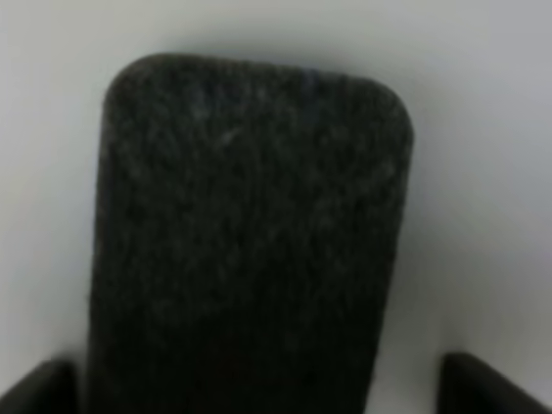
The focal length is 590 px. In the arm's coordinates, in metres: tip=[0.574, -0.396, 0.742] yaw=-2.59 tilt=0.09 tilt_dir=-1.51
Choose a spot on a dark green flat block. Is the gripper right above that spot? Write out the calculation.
Dark green flat block: pixel (249, 224)
Spot straight below the gripper: (262, 390)
Offset right in the picture ≈ -0.002 m
Offset up in the picture ≈ 0.035 m
Picture right, in the arm's axes = (cos(yaw), sin(yaw)) = (cos(-2.59), sin(-2.59)) = (-0.852, -0.524)
Picture up, in the arm's axes = (-sin(yaw), cos(yaw)) = (0.524, -0.852)
Move = offset right × picture right + offset up × picture up = -0.002 × (-0.852, -0.524) + 0.035 × (0.524, -0.852) = (0.020, -0.029) m
New position = tip + move = (0.574, -0.396) + (0.020, -0.029) = (0.594, -0.425) m
Distance to move = √(0.020² + (-0.029)²) = 0.035 m
Lined up (within 0.02 m)? 0.035 ≥ 0.02, so no
